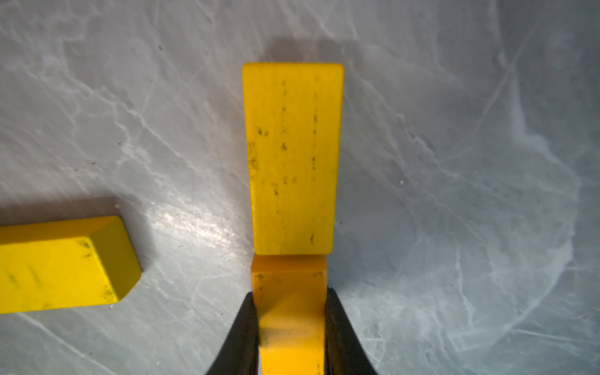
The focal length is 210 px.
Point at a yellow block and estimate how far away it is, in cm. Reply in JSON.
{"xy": [69, 263], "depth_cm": 7.6}
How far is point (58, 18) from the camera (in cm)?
6.5
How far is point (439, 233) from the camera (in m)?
0.093
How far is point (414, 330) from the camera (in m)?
0.111
